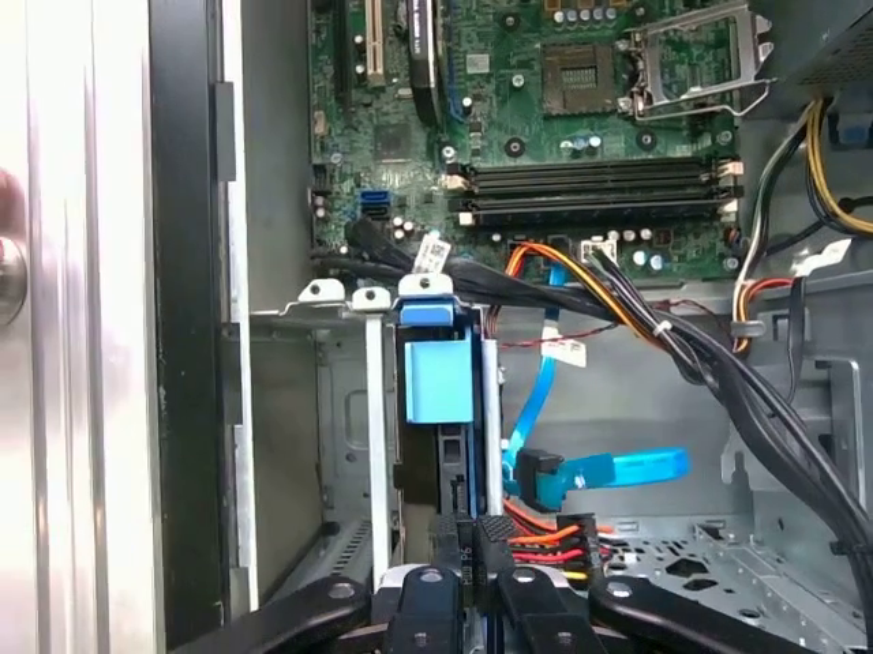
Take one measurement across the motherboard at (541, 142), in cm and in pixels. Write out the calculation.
Actual size ≈ 24.5 cm
Endpoints: (311, 142), (735, 142)
Apparent size = 735 − 311 = 424 px
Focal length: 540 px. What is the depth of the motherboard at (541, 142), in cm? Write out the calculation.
Distance = focal length × actual size ÷ apparent size = 540 × 24.5 ÷ 424 = 31.2 cm
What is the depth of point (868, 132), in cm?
30.9
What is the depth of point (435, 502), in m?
0.18
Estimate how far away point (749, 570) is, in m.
0.25
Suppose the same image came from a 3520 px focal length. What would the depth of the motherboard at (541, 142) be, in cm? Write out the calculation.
Distance = focal length × actual size ÷ apparent size = 3520 × 24.5 ÷ 424 = 203.4 cm
